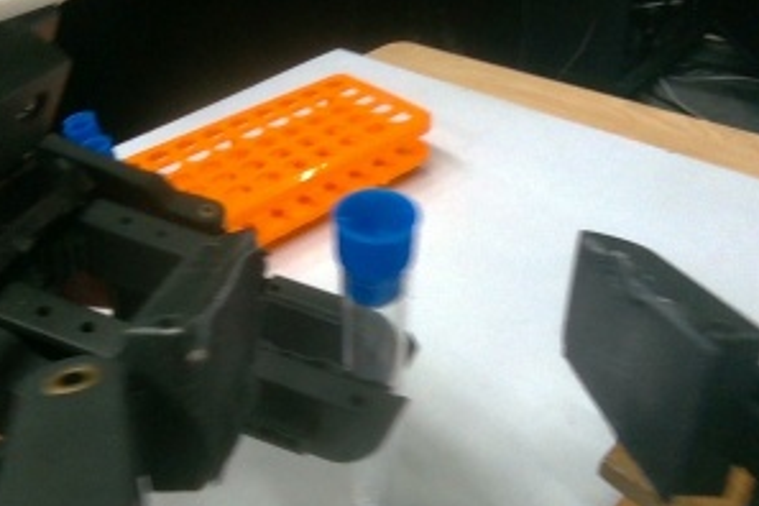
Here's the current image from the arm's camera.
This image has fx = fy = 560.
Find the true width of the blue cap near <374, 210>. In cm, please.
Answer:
1.3 centimeters
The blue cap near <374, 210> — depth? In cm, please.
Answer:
10.5 centimeters
